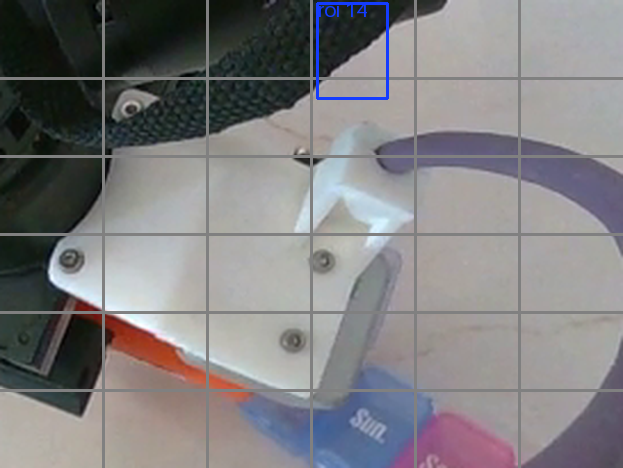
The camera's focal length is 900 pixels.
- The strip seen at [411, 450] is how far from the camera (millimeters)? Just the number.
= 283
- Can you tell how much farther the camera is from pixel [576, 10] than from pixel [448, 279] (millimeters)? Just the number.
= 92
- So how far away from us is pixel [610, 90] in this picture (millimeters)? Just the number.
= 407
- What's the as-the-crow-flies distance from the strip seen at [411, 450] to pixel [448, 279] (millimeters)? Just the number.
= 87
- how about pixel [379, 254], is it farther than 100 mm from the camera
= yes
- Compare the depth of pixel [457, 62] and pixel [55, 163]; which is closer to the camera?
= pixel [55, 163]
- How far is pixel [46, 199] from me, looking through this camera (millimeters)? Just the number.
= 188
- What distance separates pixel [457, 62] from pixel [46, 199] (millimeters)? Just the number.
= 282
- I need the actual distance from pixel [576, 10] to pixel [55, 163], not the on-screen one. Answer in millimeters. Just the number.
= 325
